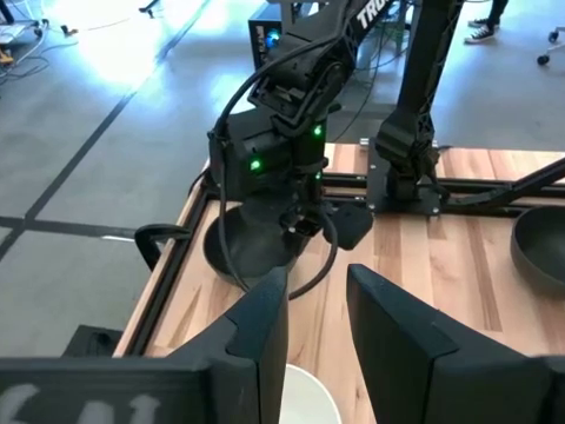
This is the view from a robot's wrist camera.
Q1. What's the camera's distance to the spot at [233, 31]? Answer in metres. Answer in JSON.
A1. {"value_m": 3.63}

Q2. Quick one: depth of the spot at [478, 125]? Answer in metres. Answer in JSON.
A2. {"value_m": 2.23}

Q3. How do the black bowl near [247, 240] and the white bowl near [306, 395] compare, which is closer to the camera? Answer in JSON.
A3. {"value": "white bowl"}

Q4. Who's closer to the camera, the spot at [432, 303] or the spot at [50, 97]? Answer in JSON.
A4. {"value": "spot at [432, 303]"}

Q5. Find the distance between the spot at [526, 72] and the camera. Answer in metres. Answer in JSON.
A5. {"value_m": 2.59}

